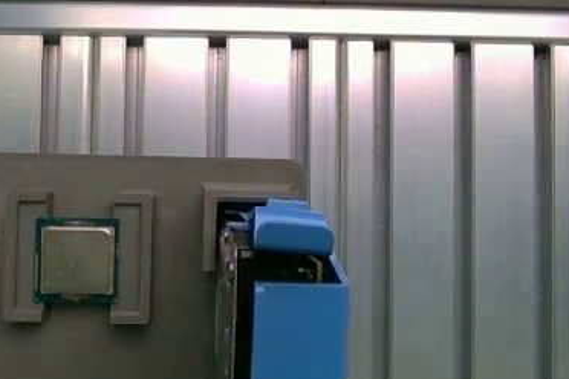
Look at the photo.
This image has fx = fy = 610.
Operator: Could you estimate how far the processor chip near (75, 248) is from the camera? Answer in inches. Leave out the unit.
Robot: 10.4
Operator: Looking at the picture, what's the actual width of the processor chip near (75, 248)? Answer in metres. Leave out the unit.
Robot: 0.035
